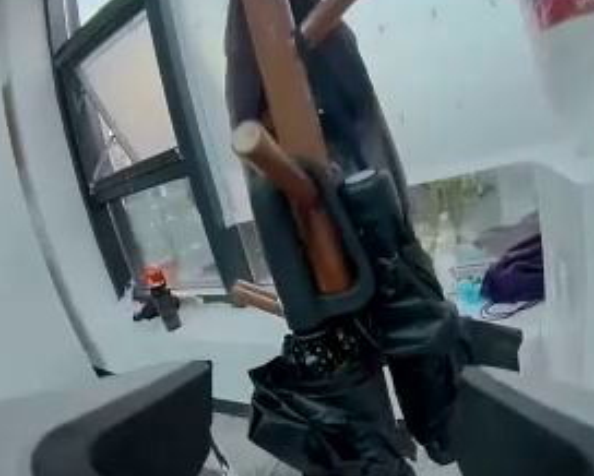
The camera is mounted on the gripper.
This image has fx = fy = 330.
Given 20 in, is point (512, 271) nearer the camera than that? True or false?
false
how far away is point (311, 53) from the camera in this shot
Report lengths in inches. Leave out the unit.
8.3
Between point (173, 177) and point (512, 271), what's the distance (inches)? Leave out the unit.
55.7
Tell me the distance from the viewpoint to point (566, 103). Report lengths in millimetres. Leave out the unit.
404
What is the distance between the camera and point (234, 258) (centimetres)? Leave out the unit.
146.8
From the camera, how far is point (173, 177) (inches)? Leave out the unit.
58.5
